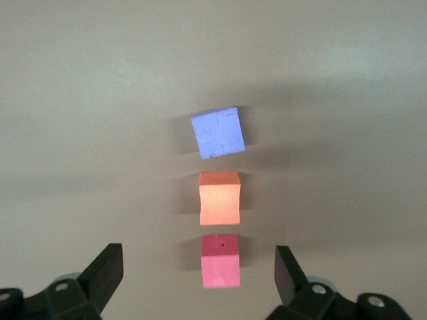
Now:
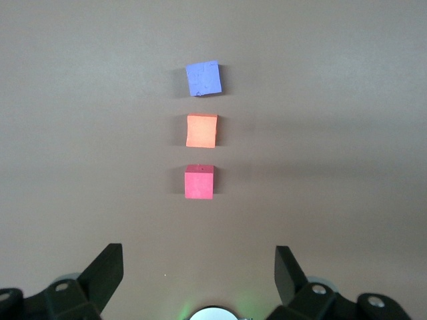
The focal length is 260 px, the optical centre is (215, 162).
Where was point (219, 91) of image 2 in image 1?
[242, 148]
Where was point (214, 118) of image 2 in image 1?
[236, 185]
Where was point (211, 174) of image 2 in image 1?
[236, 255]
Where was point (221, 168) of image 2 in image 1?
[246, 236]
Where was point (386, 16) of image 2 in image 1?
out of view
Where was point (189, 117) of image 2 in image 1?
[201, 186]
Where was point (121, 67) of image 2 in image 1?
[102, 119]
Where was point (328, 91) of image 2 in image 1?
[387, 127]
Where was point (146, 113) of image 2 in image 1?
[141, 176]
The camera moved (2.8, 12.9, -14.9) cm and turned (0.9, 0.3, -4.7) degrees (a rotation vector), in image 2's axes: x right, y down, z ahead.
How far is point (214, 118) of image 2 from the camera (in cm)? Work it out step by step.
Match in image 1: (236, 185)
Lens distortion: small
Corrected for the turn = (236, 185) rotated by (-0.9, -0.3, 4.7) degrees = (233, 191)
Disparity in y = 191 - 118 = 73 px
Pixels from centre = 191 - 162 = 29 px
Depth = (focal length * move down - pixels from centre * move ahead) / disparity = (260 * 12.9 - 29 * (-14.9)) / 73 = (3354 - (-432.1)) / 73 = 3786.1 / 73 = 51.9 cm
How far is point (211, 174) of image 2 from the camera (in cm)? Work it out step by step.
Match in image 1: (236, 255)
Lens distortion: small
Corrected for the turn = (236, 255) rotated by (-0.9, -0.3, 4.7) degrees = (227, 261)
Disparity in y = 261 - 174 = 87 px
Pixels from centre = 261 - 162 = 99 px
Depth = (focal length * move down - pixels from centre * move ahead) / disparity = (260 * 12.9 - 99 * (-14.9)) / 87 = (3354 - (-1475.1)) / 87 = 4829.1 / 87 = 55.5 cm
